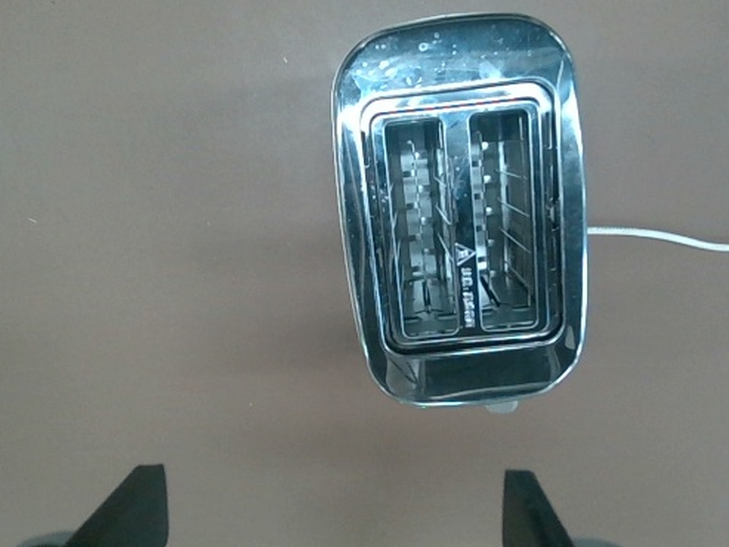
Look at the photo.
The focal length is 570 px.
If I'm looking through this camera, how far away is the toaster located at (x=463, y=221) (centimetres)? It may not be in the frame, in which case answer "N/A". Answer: 36.5 cm
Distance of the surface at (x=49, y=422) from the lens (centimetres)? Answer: 61.0 cm
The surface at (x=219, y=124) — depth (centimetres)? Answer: 53.5 cm
